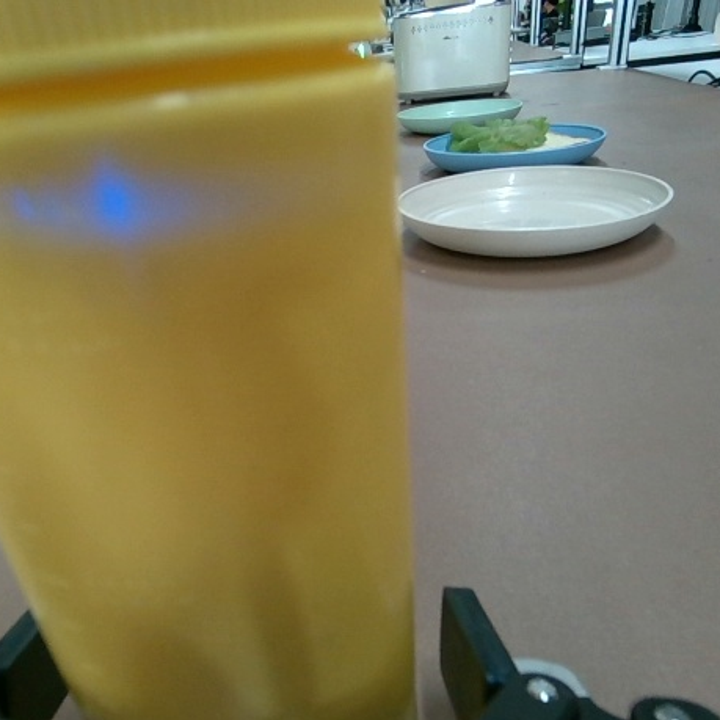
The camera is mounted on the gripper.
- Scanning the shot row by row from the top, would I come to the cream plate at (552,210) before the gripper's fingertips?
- Yes.
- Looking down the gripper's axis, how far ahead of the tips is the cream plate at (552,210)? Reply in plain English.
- About 33.8 cm.
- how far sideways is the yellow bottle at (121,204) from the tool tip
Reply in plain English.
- 1.0 cm left, more or less.
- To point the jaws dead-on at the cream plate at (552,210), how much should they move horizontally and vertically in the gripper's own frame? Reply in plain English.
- Shift it 21.0 cm right and 15.6 cm up.
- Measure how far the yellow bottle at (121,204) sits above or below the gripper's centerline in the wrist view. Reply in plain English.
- Moving 9.0 cm up aligns it.
